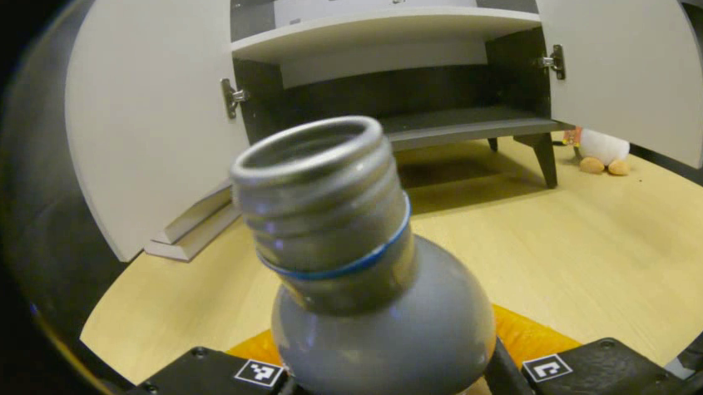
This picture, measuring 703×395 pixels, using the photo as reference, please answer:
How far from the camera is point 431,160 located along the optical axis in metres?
0.547

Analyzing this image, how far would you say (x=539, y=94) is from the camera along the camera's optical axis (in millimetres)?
297

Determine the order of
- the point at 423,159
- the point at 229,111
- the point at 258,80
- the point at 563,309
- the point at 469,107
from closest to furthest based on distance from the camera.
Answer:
1. the point at 563,309
2. the point at 229,111
3. the point at 258,80
4. the point at 469,107
5. the point at 423,159

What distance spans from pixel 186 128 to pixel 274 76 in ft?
0.995

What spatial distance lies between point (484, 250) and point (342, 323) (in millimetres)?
246

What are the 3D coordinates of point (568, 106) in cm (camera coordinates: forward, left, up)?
(23.4, -26.9, 13.4)

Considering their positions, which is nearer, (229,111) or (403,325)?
(403,325)

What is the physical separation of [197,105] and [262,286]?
24.2cm

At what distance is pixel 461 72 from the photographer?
1.532 feet

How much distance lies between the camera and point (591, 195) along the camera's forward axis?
281 millimetres

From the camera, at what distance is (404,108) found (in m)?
0.514

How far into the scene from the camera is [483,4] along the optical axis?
1.268 feet

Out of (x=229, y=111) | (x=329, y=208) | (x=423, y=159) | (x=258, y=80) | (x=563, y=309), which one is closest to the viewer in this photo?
(x=329, y=208)

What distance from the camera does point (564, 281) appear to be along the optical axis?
0.597 feet

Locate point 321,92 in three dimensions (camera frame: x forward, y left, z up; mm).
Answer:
(509, 69, 242)

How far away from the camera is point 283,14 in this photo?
0.469 m

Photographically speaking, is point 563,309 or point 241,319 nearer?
point 563,309

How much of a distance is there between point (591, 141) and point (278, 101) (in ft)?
1.935

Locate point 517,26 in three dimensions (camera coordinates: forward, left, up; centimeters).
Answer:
(26.2, -23.3, 29.8)

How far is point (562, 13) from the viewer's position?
0.561 feet

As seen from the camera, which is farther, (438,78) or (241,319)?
(438,78)

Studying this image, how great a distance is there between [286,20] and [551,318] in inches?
29.21

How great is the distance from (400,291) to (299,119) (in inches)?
20.86
